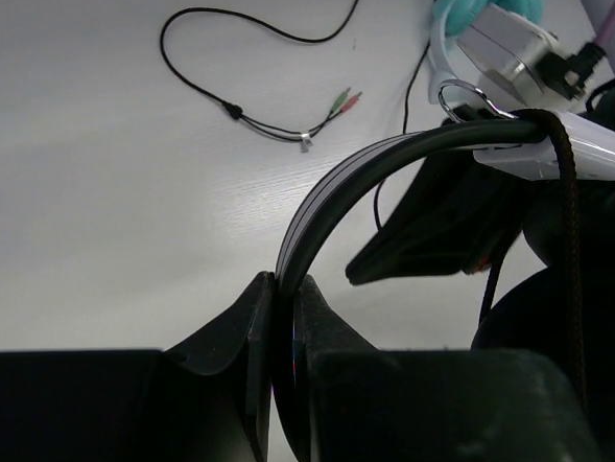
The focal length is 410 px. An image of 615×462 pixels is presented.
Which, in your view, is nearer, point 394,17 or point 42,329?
point 42,329

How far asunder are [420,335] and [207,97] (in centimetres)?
40.4

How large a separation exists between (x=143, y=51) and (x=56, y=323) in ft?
1.107

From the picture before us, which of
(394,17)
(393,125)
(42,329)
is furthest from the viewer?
(394,17)

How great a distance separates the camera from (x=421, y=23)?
62.3 cm

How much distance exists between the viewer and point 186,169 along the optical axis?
0.490 meters

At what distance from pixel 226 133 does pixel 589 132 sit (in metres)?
0.430

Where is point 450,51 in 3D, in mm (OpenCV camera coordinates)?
(216, -271, 620)

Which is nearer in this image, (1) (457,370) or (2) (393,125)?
(1) (457,370)

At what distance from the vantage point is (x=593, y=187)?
0.528ft

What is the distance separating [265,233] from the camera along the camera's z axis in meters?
0.497

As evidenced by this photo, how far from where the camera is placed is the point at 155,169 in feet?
1.576

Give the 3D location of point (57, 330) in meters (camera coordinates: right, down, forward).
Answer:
(-0.263, 0.105, 0.421)

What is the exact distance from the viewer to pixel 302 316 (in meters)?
0.100

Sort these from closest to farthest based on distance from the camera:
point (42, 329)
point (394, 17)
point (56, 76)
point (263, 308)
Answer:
point (263, 308), point (42, 329), point (56, 76), point (394, 17)

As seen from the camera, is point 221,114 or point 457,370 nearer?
point 457,370

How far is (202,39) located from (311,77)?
0.151 metres

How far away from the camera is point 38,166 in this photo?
0.449 metres

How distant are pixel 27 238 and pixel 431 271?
1.363 ft

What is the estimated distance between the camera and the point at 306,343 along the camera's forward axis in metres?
0.082

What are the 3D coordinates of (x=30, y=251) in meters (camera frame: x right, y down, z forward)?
(-0.297, 0.022, 0.430)

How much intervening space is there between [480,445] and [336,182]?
0.106 meters

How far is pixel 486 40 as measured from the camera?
0.671ft
